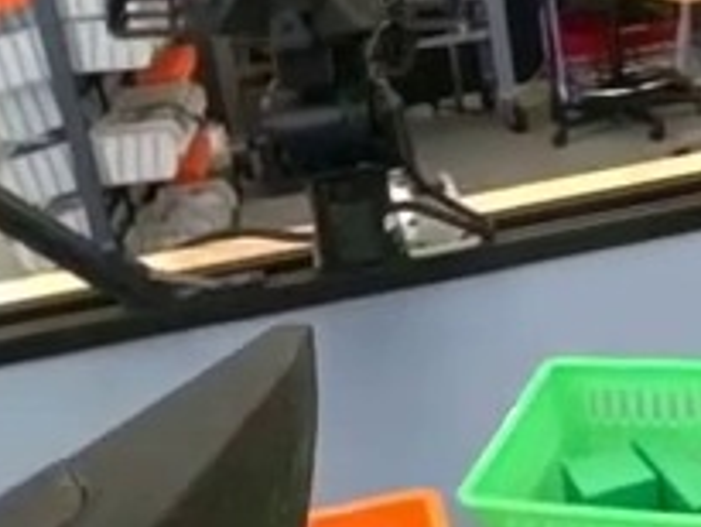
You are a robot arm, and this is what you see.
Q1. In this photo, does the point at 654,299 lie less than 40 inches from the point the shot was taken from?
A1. Yes.

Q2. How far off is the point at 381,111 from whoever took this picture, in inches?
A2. 27.9 inches.

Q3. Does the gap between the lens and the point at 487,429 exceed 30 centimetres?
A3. Yes.

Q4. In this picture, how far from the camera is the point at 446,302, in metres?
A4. 0.702 metres.

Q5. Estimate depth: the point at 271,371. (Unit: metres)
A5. 0.094 metres.

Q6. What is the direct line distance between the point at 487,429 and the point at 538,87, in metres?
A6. 3.683 metres.

